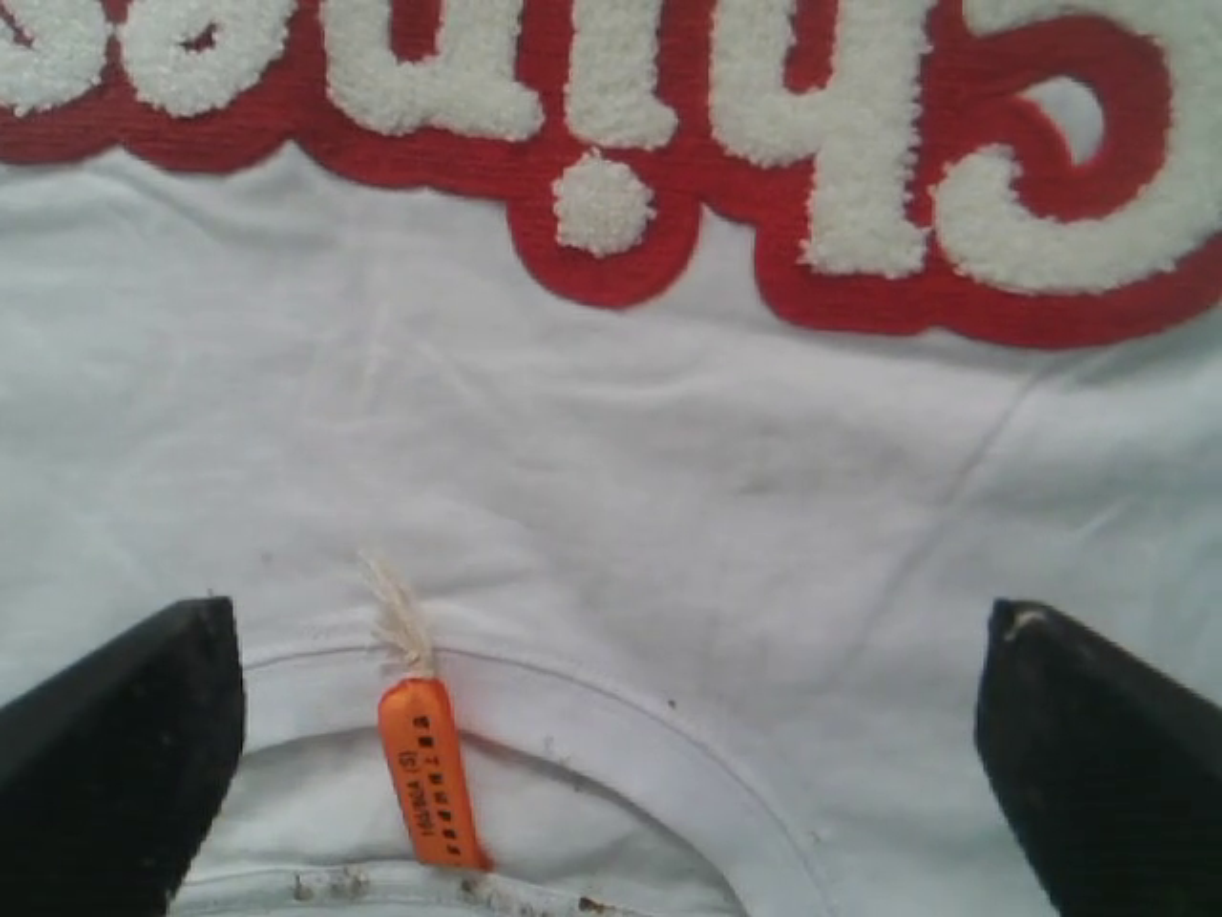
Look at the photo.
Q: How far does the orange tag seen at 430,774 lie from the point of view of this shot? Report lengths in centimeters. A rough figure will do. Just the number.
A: 19
